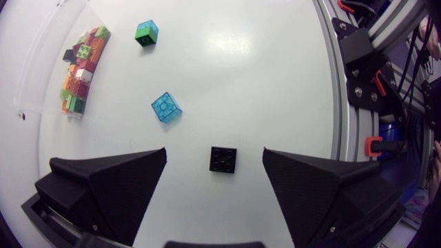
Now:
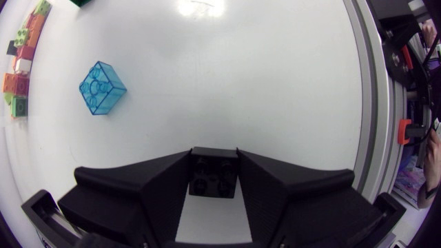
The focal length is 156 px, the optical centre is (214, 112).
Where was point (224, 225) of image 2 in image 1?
[228, 201]
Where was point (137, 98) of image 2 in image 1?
[188, 116]
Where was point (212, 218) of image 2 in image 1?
[221, 194]
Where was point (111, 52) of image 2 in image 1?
[172, 87]
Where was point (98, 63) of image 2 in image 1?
[167, 93]
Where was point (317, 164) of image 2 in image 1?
hidden
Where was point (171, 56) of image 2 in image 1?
[209, 95]
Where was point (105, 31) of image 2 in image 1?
[167, 72]
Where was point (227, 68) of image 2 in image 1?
[238, 105]
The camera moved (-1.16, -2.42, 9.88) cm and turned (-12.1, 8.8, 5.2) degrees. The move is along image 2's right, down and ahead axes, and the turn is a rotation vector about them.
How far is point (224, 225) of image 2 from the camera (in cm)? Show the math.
Match in image 1: (228, 201)
Lens distortion: too large to triangulate
Depth by eye ≈ 11.6 cm
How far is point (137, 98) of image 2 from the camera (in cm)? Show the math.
Match in image 1: (188, 116)
Lens distortion: too large to triangulate
Depth by eye ≈ 11.4 cm
